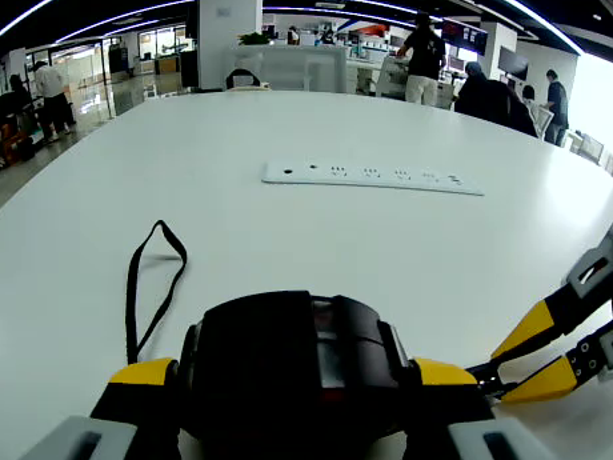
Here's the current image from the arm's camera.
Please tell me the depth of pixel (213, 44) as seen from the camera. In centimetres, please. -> Roughly 415.3 cm.
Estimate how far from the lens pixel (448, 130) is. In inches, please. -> 23.6 in, roughly.
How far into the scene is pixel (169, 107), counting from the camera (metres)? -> About 0.634 m from the camera.
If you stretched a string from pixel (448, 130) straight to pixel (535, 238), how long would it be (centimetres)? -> About 43.0 cm, straight-line.
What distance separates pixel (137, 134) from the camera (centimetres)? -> That's 46.1 cm.
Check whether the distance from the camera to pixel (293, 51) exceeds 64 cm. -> Yes.
